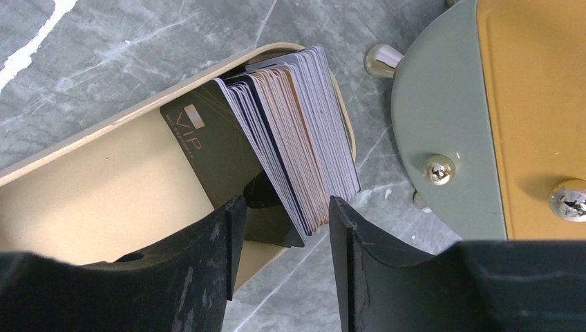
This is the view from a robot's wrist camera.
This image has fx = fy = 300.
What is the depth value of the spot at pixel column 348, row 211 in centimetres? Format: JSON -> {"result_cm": 11.7}
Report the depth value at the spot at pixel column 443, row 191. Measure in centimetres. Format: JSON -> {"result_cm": 24.4}
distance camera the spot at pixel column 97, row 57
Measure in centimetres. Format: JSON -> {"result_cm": 14.0}
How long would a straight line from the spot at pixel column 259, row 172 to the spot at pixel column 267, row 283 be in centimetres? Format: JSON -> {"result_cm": 11.8}
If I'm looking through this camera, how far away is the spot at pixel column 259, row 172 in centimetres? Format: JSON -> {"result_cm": 14.1}
